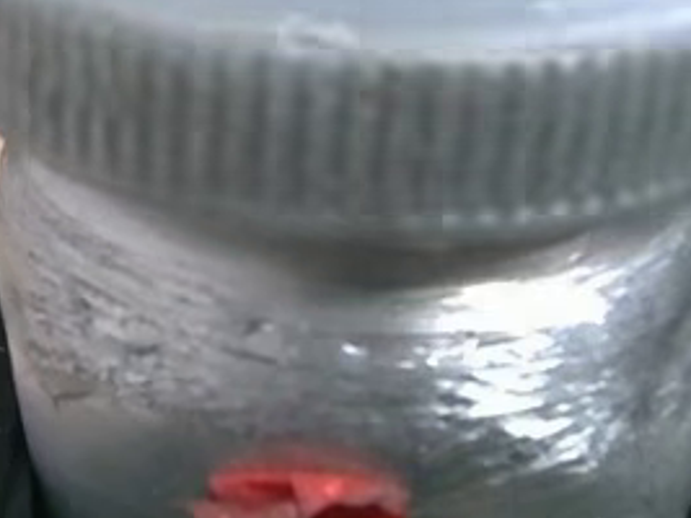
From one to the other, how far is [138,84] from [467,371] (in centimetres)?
2.3

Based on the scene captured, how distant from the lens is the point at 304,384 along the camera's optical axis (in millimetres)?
56

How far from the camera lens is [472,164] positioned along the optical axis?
0.176 ft

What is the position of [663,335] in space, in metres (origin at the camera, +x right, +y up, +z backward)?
(0.018, -0.004, -0.061)

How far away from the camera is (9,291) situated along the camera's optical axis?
6.0 centimetres

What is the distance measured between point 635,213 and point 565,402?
0.011 m

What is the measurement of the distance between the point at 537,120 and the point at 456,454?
19mm

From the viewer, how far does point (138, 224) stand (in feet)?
0.180

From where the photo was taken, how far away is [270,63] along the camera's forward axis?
5.2 cm

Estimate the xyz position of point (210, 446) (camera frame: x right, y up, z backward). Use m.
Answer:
(-0.008, -0.010, -0.057)

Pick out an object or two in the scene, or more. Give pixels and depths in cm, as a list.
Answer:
- jar [363,449]: 5.7 cm

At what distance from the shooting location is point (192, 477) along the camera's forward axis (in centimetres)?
5.8

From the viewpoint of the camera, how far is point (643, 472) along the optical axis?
0.062m

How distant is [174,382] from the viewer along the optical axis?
2.22 inches
